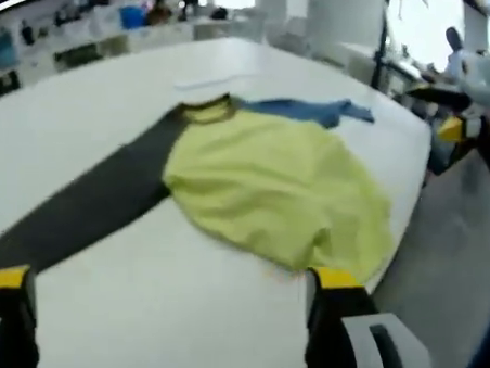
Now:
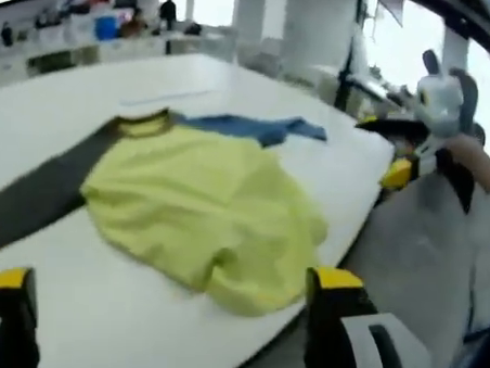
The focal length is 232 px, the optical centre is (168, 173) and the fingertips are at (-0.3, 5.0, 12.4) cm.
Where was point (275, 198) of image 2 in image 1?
[347, 178]
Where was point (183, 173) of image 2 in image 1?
[264, 157]
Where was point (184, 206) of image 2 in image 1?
[280, 190]
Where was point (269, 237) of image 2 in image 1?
[347, 215]
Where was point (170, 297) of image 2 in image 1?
[274, 281]
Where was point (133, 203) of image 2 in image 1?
[226, 190]
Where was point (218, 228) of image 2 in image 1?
[313, 209]
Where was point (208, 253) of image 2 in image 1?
[309, 234]
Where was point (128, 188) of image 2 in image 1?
[216, 175]
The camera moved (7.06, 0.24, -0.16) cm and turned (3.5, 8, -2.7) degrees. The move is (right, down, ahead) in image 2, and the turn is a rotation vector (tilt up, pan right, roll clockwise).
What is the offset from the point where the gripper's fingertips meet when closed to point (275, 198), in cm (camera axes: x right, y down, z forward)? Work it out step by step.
Same point in image 1: (347, 178)
Lens distortion: too large to triangulate
Depth by eye ≈ 30.1 cm
Right of the camera ≈ 15.1 cm
Down from the camera ≈ 3.5 cm
From the fingertips = (right, down, depth) - fingertips = (15.1, 3.5, 30.1) - (-0.3, 5.0, 12.4) = (15.4, -1.5, 17.7) cm
If I closed now, would that point be between the fingertips? no
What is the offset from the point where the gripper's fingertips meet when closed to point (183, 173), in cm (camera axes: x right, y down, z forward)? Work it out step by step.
Same point in image 1: (264, 157)
Lens distortion: too large to triangulate
Depth by eye ≈ 34.7 cm
Right of the camera = (x - centre x) × depth / focal length = (183 - 168) × 34.7 / 232 = 2.2 cm
Down from the camera = (y - centre y) × depth / focal length = (173 - 173) × 34.7 / 232 = 0.0 cm
From the fingertips = (right, down, depth) - fingertips = (2.2, 0.0, 34.7) - (-0.3, 5.0, 12.4) = (2.5, -5.0, 22.3) cm
If I closed now, would that point be between the fingertips? no
